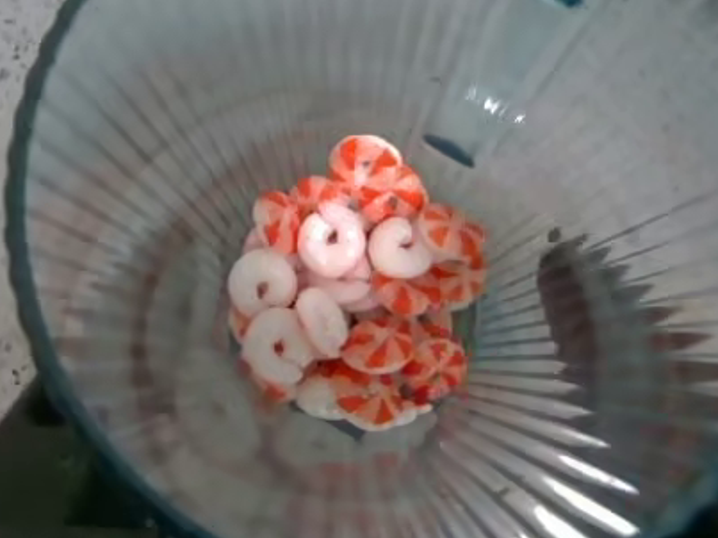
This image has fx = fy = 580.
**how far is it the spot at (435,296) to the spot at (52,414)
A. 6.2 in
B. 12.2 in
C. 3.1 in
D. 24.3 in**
C

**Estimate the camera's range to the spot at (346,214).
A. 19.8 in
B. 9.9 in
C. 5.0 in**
C

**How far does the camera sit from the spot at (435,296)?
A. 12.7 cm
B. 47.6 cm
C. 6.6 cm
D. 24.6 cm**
A

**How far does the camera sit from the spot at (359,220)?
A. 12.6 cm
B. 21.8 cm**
A

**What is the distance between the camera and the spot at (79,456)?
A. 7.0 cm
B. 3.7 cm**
A

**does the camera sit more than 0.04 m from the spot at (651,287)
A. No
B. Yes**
B

